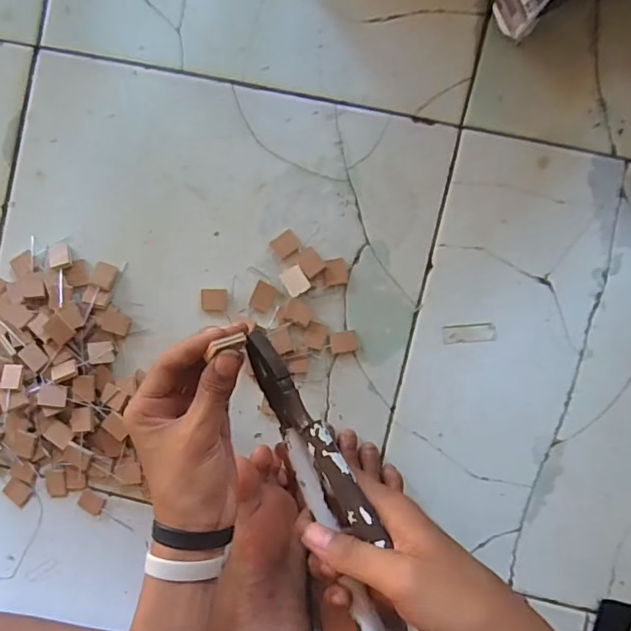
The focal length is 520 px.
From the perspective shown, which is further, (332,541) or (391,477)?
(391,477)

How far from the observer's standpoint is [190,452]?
0.308 m

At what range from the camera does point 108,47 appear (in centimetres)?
50.0

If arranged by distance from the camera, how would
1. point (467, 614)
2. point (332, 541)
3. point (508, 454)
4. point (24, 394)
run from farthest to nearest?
point (508, 454), point (24, 394), point (332, 541), point (467, 614)

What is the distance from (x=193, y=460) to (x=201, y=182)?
0.284 meters

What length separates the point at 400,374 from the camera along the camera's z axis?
488 millimetres

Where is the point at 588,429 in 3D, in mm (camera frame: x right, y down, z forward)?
(240, 107, 495)

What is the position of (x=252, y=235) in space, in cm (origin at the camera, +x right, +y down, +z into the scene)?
(-6.1, -7.1, 49.1)

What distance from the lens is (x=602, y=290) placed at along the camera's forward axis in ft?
1.670

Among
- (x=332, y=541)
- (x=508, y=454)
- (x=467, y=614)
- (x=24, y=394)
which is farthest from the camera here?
(x=508, y=454)

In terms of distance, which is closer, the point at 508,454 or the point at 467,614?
the point at 467,614

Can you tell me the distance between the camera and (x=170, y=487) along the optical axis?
307 millimetres

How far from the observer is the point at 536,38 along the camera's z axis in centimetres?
52.4

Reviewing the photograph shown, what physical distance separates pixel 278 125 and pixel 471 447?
34.3 centimetres

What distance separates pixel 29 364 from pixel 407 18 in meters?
0.462

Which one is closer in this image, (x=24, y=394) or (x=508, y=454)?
(x=24, y=394)

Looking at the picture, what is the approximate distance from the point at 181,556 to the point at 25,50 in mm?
481

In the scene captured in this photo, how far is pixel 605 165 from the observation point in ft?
1.708

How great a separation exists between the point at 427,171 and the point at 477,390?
0.668 ft

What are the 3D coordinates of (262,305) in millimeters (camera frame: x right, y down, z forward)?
(-52, -6, 480)

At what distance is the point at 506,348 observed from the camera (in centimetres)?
49.9

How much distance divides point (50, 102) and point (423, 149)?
350mm

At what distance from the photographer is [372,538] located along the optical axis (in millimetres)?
295
